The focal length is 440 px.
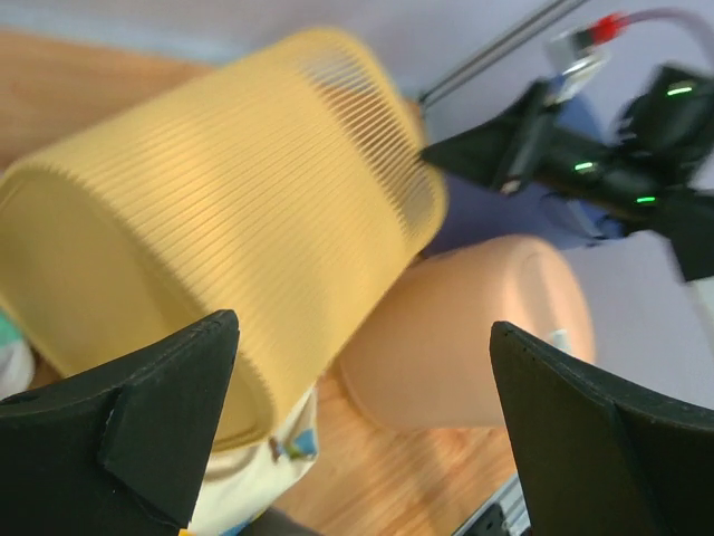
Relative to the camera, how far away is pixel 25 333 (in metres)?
0.314

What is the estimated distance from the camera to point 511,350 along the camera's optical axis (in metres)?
0.128

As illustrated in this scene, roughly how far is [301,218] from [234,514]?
245mm

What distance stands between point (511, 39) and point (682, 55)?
0.850 ft

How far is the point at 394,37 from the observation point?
2.173ft

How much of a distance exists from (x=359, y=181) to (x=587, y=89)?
56.5cm

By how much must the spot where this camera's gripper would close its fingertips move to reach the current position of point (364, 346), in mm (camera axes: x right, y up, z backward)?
(1, -73, -383)

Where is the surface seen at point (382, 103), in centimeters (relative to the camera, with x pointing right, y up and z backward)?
(1.6, 15.2, -39.2)

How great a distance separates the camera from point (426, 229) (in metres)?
0.418

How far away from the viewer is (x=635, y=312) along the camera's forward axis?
2.337 feet

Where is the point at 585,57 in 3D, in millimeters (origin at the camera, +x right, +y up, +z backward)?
(189, 183, -368)

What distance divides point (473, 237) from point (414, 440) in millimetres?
305

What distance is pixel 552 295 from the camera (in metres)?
0.475

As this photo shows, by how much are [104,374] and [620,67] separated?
81.3 centimetres

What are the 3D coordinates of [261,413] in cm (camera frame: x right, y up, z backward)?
(-6.1, -8.5, -26.1)

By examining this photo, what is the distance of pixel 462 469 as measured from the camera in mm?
676

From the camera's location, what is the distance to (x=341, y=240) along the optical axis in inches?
12.71

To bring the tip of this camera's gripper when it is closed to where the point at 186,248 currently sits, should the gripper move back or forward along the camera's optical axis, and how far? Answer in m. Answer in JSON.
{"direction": "forward", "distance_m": 0.082}

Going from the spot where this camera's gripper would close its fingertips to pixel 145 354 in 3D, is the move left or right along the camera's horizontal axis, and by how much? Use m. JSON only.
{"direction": "left", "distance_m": 0.051}

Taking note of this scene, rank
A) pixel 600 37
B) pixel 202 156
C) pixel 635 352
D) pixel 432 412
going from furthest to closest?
pixel 635 352 > pixel 432 412 > pixel 600 37 > pixel 202 156

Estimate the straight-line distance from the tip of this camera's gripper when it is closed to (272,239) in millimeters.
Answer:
141

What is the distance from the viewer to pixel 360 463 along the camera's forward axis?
0.556 meters

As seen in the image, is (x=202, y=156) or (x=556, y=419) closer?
(x=556, y=419)

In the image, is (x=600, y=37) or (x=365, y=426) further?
(x=365, y=426)

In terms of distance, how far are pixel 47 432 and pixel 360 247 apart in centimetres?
28.5

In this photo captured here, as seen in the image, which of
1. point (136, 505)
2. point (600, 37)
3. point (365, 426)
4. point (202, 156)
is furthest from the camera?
point (365, 426)

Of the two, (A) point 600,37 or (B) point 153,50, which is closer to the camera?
(A) point 600,37
